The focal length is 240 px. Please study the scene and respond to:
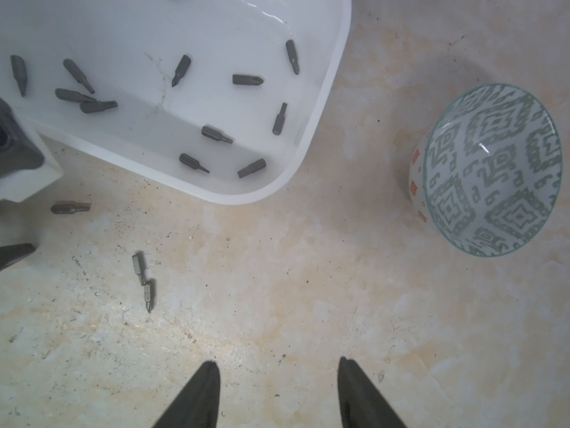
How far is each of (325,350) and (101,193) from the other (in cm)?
23.4

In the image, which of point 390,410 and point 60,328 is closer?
point 390,410

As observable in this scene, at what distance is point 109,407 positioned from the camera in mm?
198

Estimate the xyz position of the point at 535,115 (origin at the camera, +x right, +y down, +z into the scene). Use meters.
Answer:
(0.193, -0.071, 0.194)

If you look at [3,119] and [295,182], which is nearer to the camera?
[3,119]

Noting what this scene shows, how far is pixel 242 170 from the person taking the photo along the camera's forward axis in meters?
0.20

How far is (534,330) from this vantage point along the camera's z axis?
26.8cm

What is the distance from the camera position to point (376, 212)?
0.755 feet

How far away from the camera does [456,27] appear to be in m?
0.24

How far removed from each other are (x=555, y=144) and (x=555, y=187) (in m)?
0.03

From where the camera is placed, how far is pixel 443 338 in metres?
0.25

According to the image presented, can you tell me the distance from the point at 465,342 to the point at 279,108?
0.950ft

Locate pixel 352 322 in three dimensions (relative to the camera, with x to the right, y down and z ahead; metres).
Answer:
(0.064, 0.098, 0.231)

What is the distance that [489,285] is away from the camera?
0.836 ft

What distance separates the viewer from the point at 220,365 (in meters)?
0.21

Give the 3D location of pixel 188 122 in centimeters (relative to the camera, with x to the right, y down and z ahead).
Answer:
(-7.9, -6.8, 19.7)

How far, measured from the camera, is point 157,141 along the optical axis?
0.19m

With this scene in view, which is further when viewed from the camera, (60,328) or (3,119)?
(60,328)

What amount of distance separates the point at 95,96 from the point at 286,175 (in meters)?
0.16

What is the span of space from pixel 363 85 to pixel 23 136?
0.23 m

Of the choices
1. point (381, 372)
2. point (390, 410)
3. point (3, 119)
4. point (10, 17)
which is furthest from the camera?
point (381, 372)

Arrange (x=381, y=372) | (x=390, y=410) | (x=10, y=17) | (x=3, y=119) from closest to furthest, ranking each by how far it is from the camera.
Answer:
1. (x=390, y=410)
2. (x=3, y=119)
3. (x=10, y=17)
4. (x=381, y=372)

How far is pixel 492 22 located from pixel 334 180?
0.21 metres
